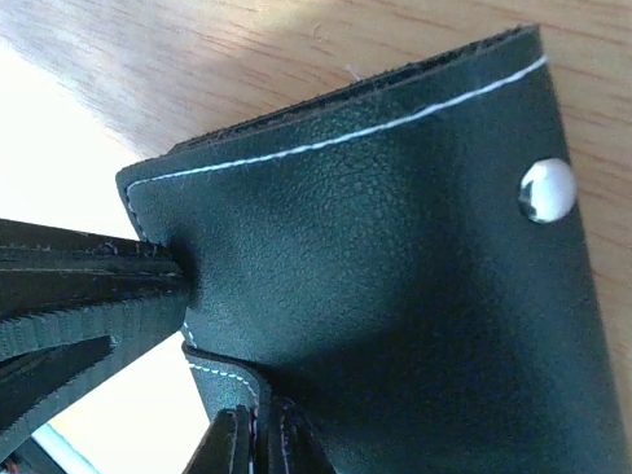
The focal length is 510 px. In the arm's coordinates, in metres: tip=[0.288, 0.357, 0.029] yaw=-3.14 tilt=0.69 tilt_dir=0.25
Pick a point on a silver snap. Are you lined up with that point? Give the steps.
Silver snap: pixel (548, 193)
Where the gripper would land, going straight down: (323, 366)
Gap right in the image ≈ 0.031 m
Gap up in the image ≈ 0.058 m
Image right, in the arm's axes = (cos(yaw), sin(yaw)) = (cos(-3.14), sin(-3.14)) = (-1.000, -0.002)
Image up, in the arm's axes = (-sin(yaw), cos(yaw)) = (0.002, -1.000)
Move = gap right * image right + gap up * image up = 0.031 * (-1.000, -0.002) + 0.058 * (0.002, -1.000) = (-0.031, -0.058) m
Goal = tip + move = (0.288, 0.357) + (-0.031, -0.058) = (0.257, 0.299) m
Distance to move = sqrt((-0.031)^2 + (-0.058)^2) = 0.066 m
Lined up (within 0.02 m)? 0.066 >= 0.02, so no
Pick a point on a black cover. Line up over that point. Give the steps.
Black cover: pixel (358, 248)
Where the gripper would land, going straight down: (323, 366)
Gap right in the image ≈ 0.014 m
Gap up in the image ≈ 0.047 m
Image right, in the arm's axes = (cos(yaw), sin(yaw)) = (cos(-3.14), sin(-3.14)) = (-1.000, -0.002)
Image up, in the arm's axes = (-sin(yaw), cos(yaw)) = (0.002, -1.000)
Move = gap right * image right + gap up * image up = 0.014 * (-1.000, -0.002) + 0.047 * (0.002, -1.000) = (-0.014, -0.047) m
Goal = tip + move = (0.288, 0.357) + (-0.014, -0.047) = (0.274, 0.310) m
Distance to move = sqrt((-0.014)^2 + (-0.047)^2) = 0.049 m
Lined up before moving (within 0.02 m)? 0.049 >= 0.02, so no
